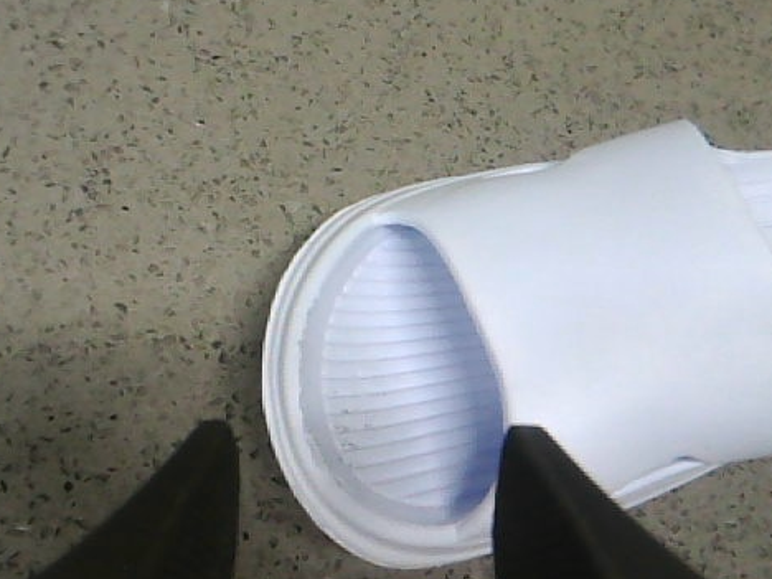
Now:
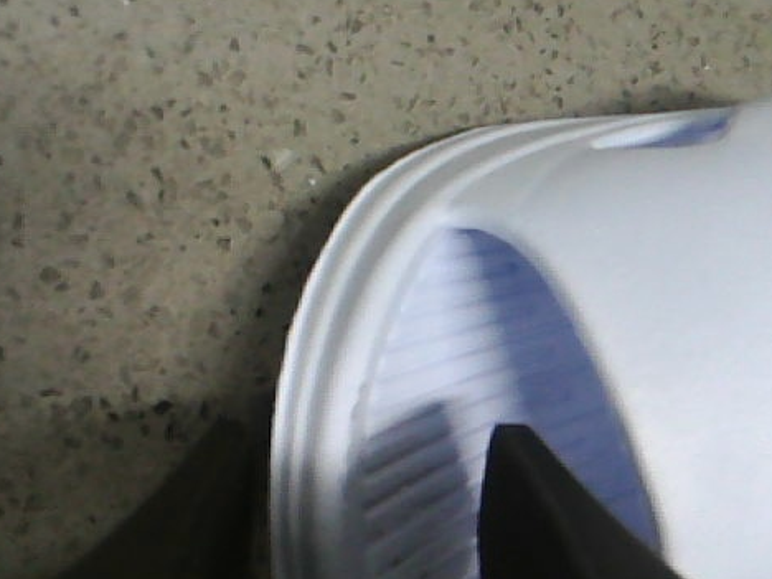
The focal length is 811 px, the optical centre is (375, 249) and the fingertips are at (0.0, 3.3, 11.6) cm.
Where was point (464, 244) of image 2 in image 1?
[394, 236]
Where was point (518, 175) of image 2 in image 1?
[425, 192]
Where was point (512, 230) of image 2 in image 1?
[416, 219]
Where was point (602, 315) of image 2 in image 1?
[465, 256]
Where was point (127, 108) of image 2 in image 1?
[198, 179]
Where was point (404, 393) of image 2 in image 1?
[353, 321]
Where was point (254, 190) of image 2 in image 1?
[275, 223]
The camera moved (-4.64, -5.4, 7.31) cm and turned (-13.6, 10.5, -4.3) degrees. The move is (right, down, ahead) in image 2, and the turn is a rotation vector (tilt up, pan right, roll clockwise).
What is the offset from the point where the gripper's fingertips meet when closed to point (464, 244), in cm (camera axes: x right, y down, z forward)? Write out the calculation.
In image 1: (394, 236)
Lens distortion: small
Corrected for the turn = (394, 236) rotated by (13.6, -10.5, 4.3) degrees = (250, 33)
Shift in x = 250 − 464 = -214 px
Pixels from centre = 250 − 375 = -125 px
Depth = (focal length × move right − pixels from centre × move ahead) / shift = (811 × (-4.64) − (-125) × 7.31) / (-214) = (-3763.04 − (-913.75)) / (-214) = -2849.29 / (-214) = 13.3 cm
Right of the camera = (x − centre x) × depth / focal length = (464 − 375) × 13.3 / 811 = 1.5 cm
Down from the camera = (y − centre y) × depth / focal length = (244 − 249) × 13.3 / 811 = -0.1 cm
Offset = (right, down, depth) − fingertips = (1.5, -0.1, 13.3) − (0.0, 3.3, 11.6) = (1.5, -3.4, 1.7) cm
Between the fingers? no
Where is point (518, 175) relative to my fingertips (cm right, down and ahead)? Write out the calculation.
In image 1: (425, 192)
Lens distortion: small
Corrected for the turn = (425, 192) rotated by (13.6, -10.5, 4.3) degrees = (286, -11)
Shift in x = 286 − 518 = -232 px
Pixels from centre = 286 − 375 = -89 px
Depth = (focal length × move right − pixels from centre × move ahead) / shift = (811 × (-4.64) − (-89) × 7.31) / (-232) = (-3763.04 − (-650.59)) / (-232) = -3112.45 / (-232) = 13.4 cm
Right of the camera = (x − centre x) × depth / focal length = (518 − 375) × 13.4 / 811 = 2.4 cm
Down from the camera = (y − centre y) × depth / focal length = (175 − 249) × 13.4 / 811 = -1.2 cm
Offset = (right, down, depth) − fingertips = (2.4, -1.2, 13.4) − (0.0, 3.3, 11.6) = (2.4, -4.5, 1.8) cm
Between the fingers? no
